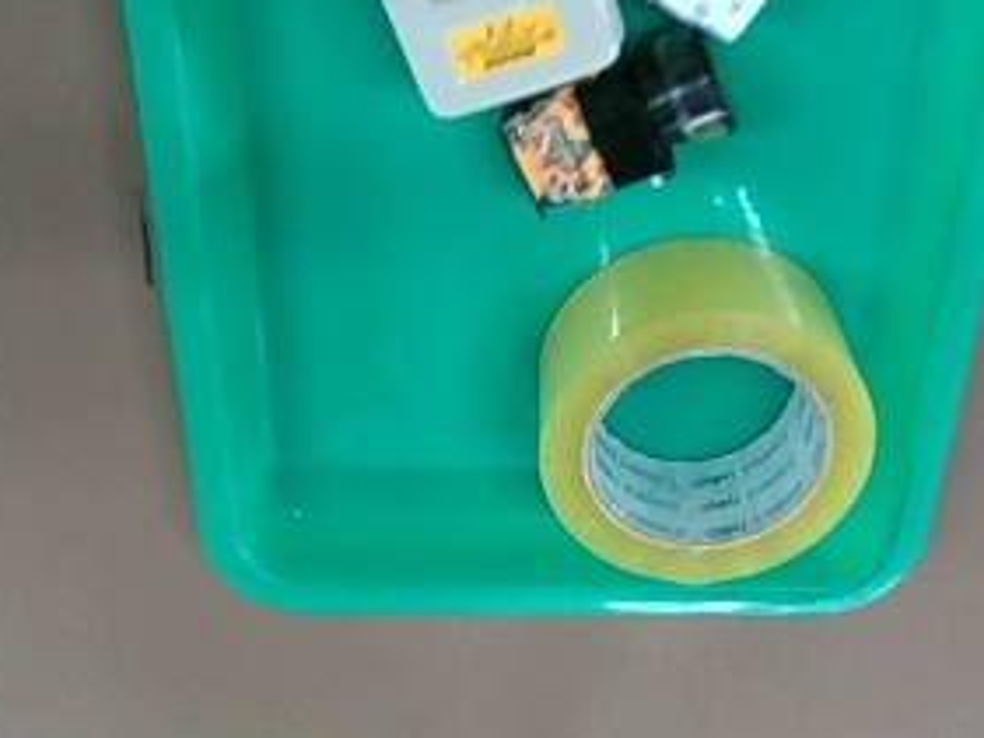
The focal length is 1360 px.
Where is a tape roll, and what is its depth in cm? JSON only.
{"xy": [726, 515], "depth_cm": 48.0}
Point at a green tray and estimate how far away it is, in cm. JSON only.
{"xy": [369, 281], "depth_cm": 46.0}
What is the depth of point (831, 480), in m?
0.46
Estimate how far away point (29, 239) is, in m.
0.45
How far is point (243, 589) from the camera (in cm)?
49.7
